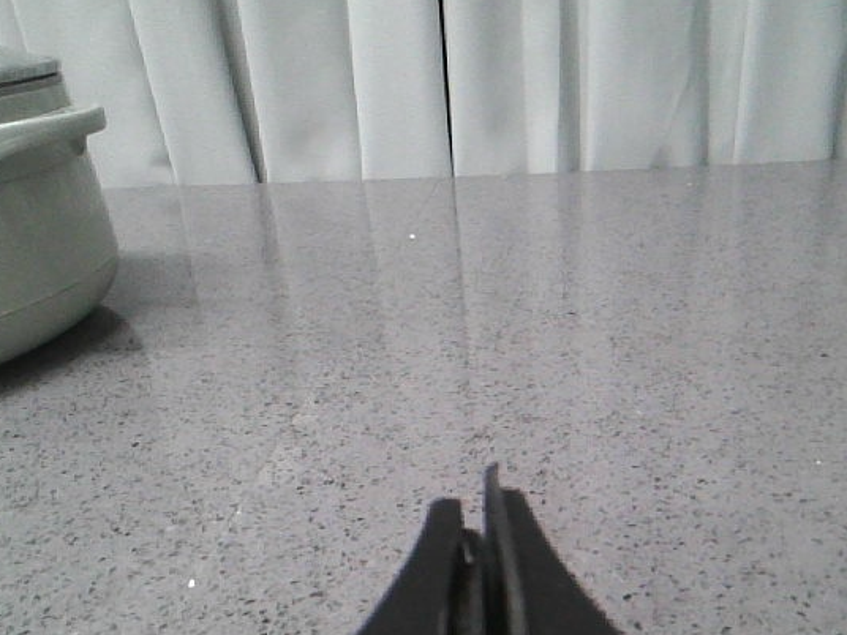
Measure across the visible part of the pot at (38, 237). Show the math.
Physical size ≈ 14.5 cm
Edge pixels: (41, 57), (41, 343)
Apparent size = 343 − 57 = 286 px
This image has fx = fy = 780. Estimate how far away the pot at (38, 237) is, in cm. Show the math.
Distance = focal length × physical size ÷ apparent size = 780 × 14.5 ÷ 286 = 39.5 cm
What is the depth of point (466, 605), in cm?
8.9
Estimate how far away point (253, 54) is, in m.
0.732
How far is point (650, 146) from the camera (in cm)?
73.8
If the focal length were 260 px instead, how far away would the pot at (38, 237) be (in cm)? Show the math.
Distance = focal length × physical size ÷ apparent size = 260 × 14.5 ÷ 286 = 13.2 cm
